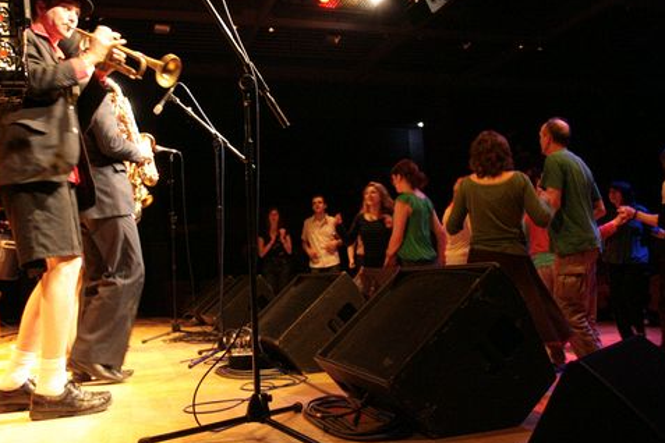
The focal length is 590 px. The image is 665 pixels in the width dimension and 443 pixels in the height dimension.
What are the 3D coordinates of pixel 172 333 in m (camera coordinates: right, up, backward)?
(-1.79, -1.25, -6.57)

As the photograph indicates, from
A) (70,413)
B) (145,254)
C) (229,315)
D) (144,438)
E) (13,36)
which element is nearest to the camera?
(13,36)

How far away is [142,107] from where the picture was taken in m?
9.64

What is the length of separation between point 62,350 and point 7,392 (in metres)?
0.45

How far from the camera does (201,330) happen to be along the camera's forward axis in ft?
21.3

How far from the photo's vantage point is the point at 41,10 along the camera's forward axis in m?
2.85

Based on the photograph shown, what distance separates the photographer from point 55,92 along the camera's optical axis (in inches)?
94.7

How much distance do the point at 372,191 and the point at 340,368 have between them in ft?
12.3

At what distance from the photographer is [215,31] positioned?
854cm

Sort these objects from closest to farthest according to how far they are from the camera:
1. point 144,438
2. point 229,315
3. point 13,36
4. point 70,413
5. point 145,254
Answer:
1. point 13,36
2. point 144,438
3. point 70,413
4. point 229,315
5. point 145,254

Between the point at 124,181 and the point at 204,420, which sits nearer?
the point at 204,420

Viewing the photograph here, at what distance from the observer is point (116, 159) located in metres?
3.32

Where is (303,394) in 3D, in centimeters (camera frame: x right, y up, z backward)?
(-16, -90, -313)

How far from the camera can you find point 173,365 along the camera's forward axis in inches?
167

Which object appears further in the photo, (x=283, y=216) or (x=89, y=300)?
(x=283, y=216)

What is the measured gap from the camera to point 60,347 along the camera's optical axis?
2514 mm

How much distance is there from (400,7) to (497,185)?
5137 mm

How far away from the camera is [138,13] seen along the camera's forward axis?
24.2 feet

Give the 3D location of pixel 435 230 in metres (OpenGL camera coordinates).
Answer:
(0.91, -0.07, -5.36)

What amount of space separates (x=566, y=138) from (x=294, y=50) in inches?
251

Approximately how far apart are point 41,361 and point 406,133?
10.4 m

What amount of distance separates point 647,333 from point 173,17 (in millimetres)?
6741

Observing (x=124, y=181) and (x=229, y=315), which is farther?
(x=229, y=315)
